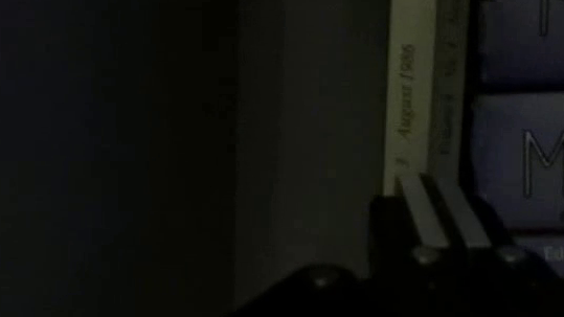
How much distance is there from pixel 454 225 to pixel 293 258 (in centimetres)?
24.6

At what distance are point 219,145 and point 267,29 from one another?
0.212ft

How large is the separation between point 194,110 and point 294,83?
8.3 cm

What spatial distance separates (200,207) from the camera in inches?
12.21

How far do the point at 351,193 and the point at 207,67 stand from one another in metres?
0.106

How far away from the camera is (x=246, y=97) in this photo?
0.365 metres

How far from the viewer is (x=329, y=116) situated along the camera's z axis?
358 millimetres

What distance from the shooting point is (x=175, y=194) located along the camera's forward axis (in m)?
0.270

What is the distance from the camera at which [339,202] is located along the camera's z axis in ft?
1.205

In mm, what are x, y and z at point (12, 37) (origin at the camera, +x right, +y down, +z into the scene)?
(-56, -25, 148)

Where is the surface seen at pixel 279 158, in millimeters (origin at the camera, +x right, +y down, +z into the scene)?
(-1, 0, 368)

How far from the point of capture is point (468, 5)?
7.25 inches

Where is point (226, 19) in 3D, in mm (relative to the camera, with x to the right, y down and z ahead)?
(-26, -66, 335)

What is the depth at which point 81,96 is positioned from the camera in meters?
0.184

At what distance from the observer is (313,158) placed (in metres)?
0.365

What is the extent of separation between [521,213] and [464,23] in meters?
0.055

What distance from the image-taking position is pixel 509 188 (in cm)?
19.4
